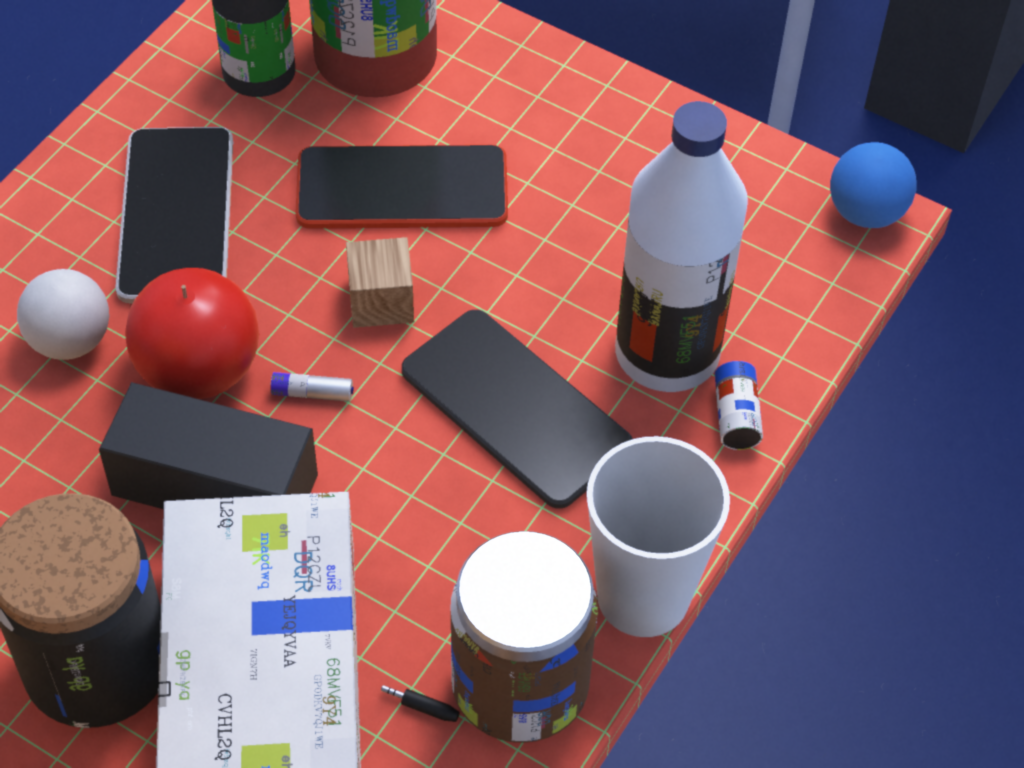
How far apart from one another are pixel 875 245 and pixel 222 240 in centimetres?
43.4

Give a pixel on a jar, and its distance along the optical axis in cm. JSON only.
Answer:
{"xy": [79, 610], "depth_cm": 103.2}

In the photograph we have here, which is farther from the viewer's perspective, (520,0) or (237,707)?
(520,0)

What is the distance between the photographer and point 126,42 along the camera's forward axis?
265.2 cm

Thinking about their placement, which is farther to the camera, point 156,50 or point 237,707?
point 156,50

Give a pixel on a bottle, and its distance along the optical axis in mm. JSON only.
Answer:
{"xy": [681, 255], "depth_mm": 1156}

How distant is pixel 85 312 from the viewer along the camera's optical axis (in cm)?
123.9

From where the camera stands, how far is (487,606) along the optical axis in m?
1.053

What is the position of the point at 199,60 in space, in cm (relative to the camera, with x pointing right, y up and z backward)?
(-22.2, 23.0, -142.4)

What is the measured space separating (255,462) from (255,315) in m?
0.114

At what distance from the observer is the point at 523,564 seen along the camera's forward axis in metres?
1.068

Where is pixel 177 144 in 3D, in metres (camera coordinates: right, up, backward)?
(-0.228, 0.163, -1.368)

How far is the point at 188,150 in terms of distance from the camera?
1.366m

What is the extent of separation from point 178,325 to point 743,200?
0.344 metres

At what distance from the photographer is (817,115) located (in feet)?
8.534

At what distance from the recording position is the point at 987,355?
2.388 meters

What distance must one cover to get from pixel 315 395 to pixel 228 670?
22.8cm

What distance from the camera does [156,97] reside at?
140.4 cm

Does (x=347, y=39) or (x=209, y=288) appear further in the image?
(x=347, y=39)
